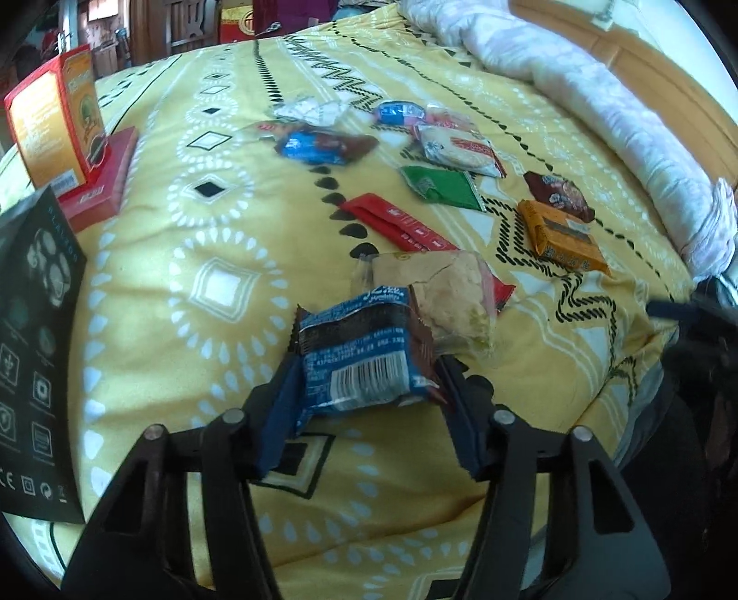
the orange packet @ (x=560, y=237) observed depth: 0.197 m
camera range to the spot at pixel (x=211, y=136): 0.233 m
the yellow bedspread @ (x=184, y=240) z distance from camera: 0.158 m
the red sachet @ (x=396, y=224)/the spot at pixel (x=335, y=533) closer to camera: the spot at pixel (x=335, y=533)
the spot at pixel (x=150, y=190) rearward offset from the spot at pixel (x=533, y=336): 0.030 m
